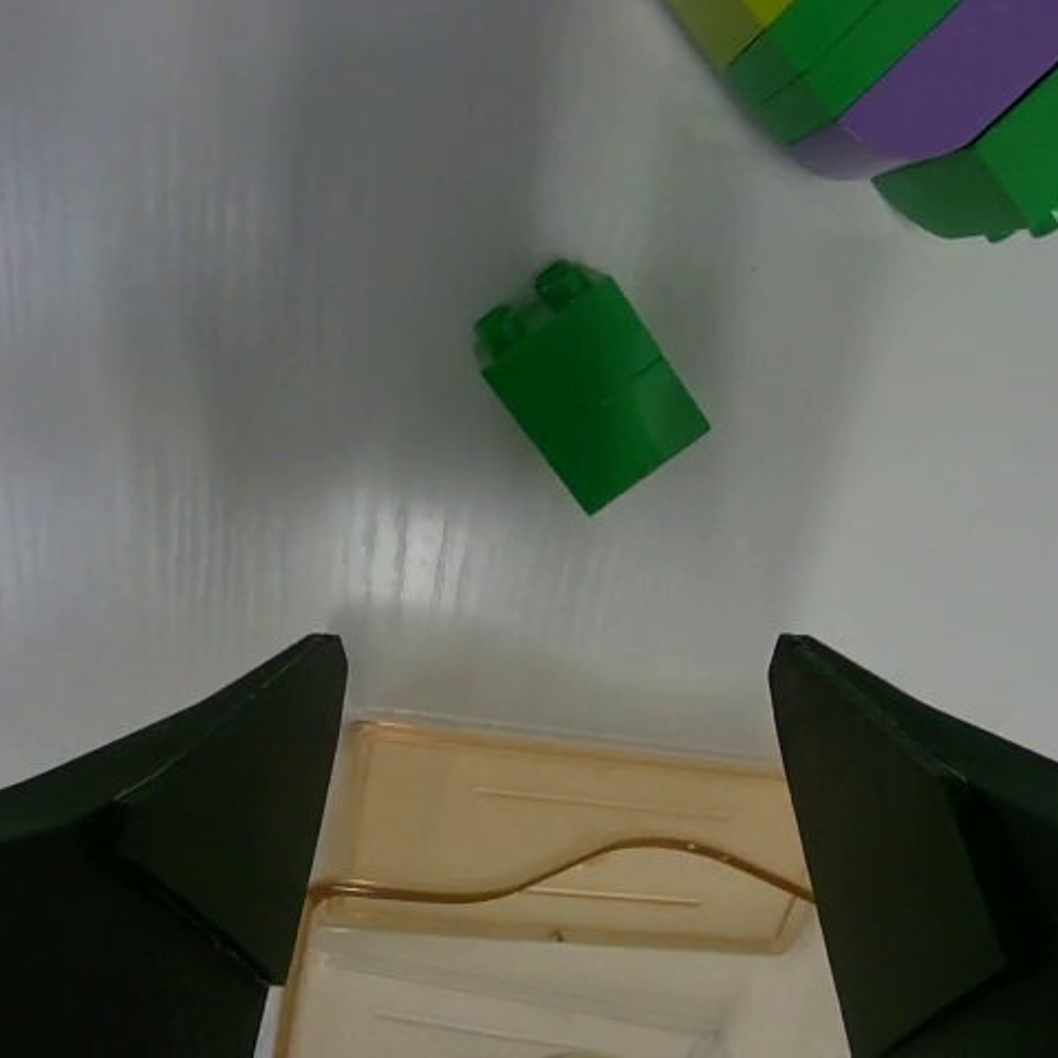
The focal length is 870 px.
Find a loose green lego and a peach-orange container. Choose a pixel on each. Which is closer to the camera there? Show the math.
Loose green lego: pixel (594, 408), depth ≈ 17.2 cm
Peach-orange container: pixel (554, 860), depth ≈ 25.1 cm
Compare the depths: 17.2 < 25.1
Closer: loose green lego
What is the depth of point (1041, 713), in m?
0.260
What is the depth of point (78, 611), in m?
0.204
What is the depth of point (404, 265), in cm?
18.8
